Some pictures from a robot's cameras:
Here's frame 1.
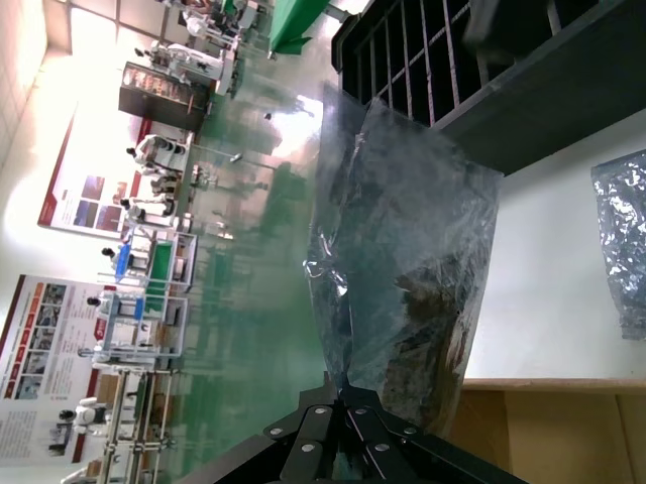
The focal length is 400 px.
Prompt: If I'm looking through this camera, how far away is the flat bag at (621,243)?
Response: 35.5 cm

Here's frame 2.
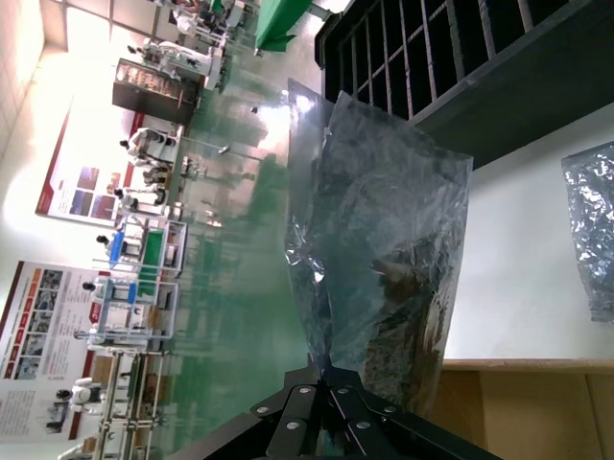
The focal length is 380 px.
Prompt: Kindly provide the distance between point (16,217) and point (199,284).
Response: 371.7 cm

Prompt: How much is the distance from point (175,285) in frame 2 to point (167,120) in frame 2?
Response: 337.0 cm

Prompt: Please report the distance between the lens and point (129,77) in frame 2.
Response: 679.8 cm

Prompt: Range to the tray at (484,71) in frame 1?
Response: 42.8 cm

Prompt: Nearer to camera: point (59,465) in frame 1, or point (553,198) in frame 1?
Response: point (553,198) in frame 1

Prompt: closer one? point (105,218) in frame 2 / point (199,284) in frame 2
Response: point (199,284) in frame 2

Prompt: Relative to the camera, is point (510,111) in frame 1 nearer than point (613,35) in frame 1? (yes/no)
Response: no

